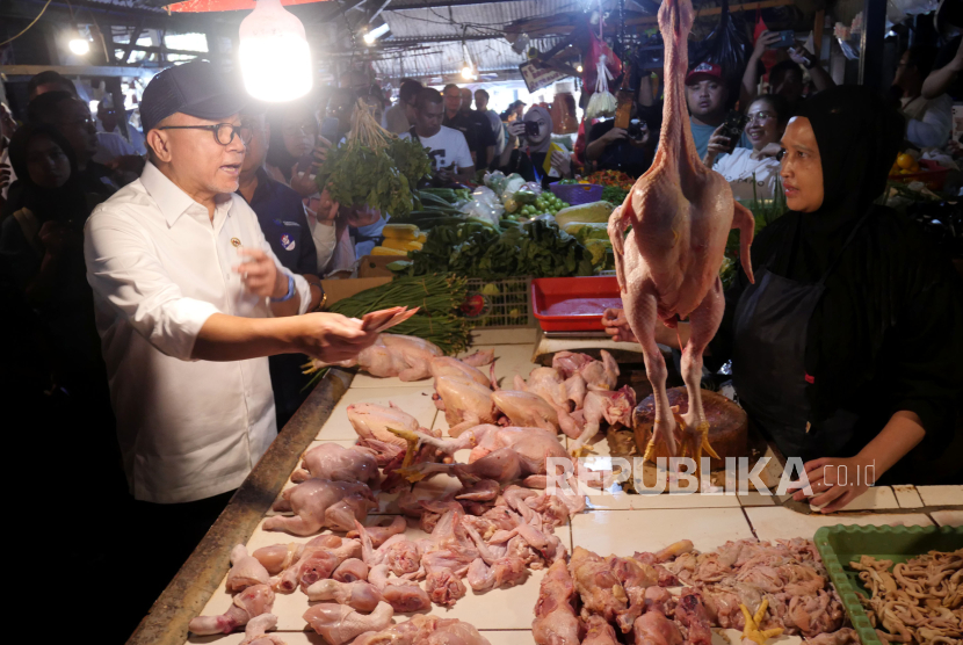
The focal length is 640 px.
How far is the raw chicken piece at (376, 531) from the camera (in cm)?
239.5
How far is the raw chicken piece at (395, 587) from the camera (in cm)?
203.9
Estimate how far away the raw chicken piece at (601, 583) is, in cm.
195.5
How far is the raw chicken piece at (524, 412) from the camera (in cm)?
308.6
